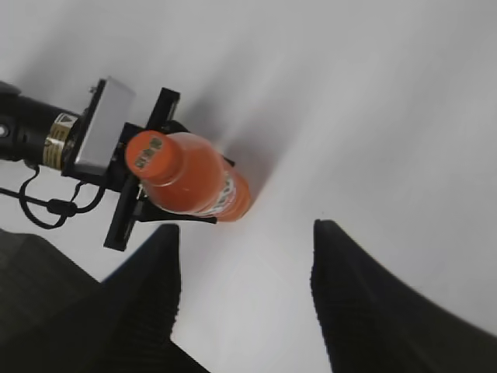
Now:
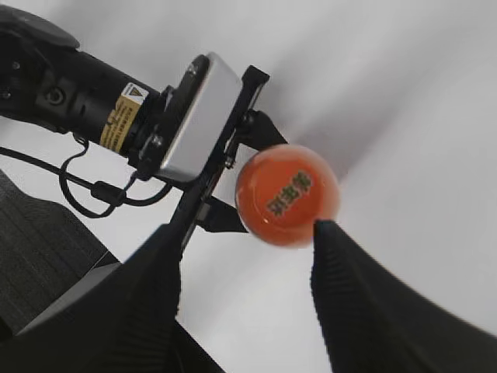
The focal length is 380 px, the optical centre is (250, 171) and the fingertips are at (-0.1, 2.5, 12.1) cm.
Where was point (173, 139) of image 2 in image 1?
[82, 140]
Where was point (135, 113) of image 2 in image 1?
[67, 135]
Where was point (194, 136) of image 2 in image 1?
[98, 135]
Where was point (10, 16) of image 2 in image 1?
out of view
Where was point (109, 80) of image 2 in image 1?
[43, 112]
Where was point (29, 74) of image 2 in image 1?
out of view
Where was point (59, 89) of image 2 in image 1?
[4, 125]
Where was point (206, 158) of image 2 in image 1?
[113, 152]
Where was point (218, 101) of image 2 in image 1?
[116, 109]
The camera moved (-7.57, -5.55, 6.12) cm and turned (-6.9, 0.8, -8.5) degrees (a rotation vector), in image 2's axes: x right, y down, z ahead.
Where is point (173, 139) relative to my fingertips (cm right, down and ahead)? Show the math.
Same point in image 1: (82, 140)
Lens distortion: small
Corrected for the turn = (82, 140) rotated by (6.9, -0.8, 8.5) degrees = (82, 67)
Disparity in x = 82 - 173 = -91 px
Pixels from centre = 82 - 250 = -168 px
Depth = (focal length * move right - pixels from centre * move ahead) / disparity = (380 * (-7.57) - (-168) * 6.12) / (-91) = (-2876.6 - (-1028.16)) / (-91) = -1848.44 / (-91) = 20.3 cm
Right of the camera = (x - centre x) * depth / focal length = (173 - 250) * 20.3 / 380 = -4.1 cm
Down from the camera = (y - centre y) * depth / focal length = (139 - 171) * 20.3 / 380 = -1.7 cm
Offset = (right, down, depth) - fingertips = (-4.1, -1.7, 20.3) - (-0.1, 2.5, 12.1) = (-4.0, -4.2, 8.2) cm
Between the fingers? no
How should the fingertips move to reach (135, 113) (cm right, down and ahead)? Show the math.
Same point in image 1: (67, 135)
Lens distortion: small
Corrected for the turn = (67, 135) rotated by (6.9, -0.8, 8.5) degrees = (67, 60)
Disparity in x = 67 - 135 = -68 px
Pixels from centre = 67 - 250 = -183 px
Depth = (focal length * move right - pixels from centre * move ahead) / disparity = (380 * (-7.57) - (-183) * 6.12) / (-68) = (-2876.6 - (-1119.96)) / (-68) = -1756.64 / (-68) = 25.8 cm
Right of the camera = (x - centre x) * depth / focal length = (135 - 250) * 25.8 / 380 = -7.8 cm
Down from the camera = (y - centre y) * depth / focal length = (113 - 171) * 25.8 / 380 = -3.9 cm
Offset = (right, down, depth) - fingertips = (-7.8, -3.9, 25.8) - (-0.1, 2.5, 12.1) = (-7.7, -6.4, 13.7) cm
Between the fingers? no
